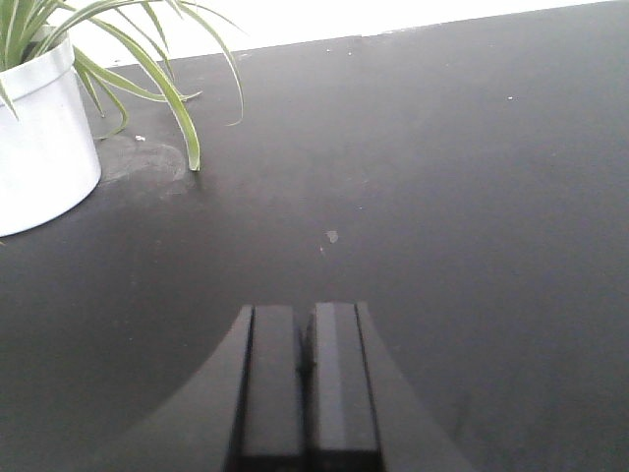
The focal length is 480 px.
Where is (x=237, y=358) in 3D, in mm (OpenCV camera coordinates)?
(-13, 27, 93)

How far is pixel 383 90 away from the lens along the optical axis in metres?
0.554

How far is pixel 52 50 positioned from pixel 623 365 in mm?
424

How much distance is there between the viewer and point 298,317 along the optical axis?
0.971ft

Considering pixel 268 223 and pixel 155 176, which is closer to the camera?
pixel 268 223

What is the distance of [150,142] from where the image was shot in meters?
0.524

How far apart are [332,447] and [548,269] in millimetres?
267

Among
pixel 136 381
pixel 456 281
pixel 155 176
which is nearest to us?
pixel 136 381

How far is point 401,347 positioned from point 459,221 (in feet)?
0.393

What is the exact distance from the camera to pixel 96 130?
0.564 m

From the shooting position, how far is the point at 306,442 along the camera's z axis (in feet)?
0.253

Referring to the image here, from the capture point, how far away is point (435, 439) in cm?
7.2

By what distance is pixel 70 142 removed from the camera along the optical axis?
412 mm

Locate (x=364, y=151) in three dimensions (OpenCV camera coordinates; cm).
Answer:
(5.4, -6.0, 44.6)

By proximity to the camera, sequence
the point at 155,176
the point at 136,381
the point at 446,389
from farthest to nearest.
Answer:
the point at 155,176
the point at 136,381
the point at 446,389

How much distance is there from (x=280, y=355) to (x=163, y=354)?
0.696 ft

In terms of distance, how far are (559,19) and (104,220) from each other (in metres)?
0.653

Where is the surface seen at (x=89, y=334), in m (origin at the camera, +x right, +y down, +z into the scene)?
(-0.137, 0.075, 0.307)

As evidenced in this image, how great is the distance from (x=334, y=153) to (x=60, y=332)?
26.7 centimetres

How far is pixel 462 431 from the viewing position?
22.6 cm

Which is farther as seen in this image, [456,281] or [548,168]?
[548,168]

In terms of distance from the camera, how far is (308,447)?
76 mm

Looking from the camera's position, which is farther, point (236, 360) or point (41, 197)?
point (41, 197)
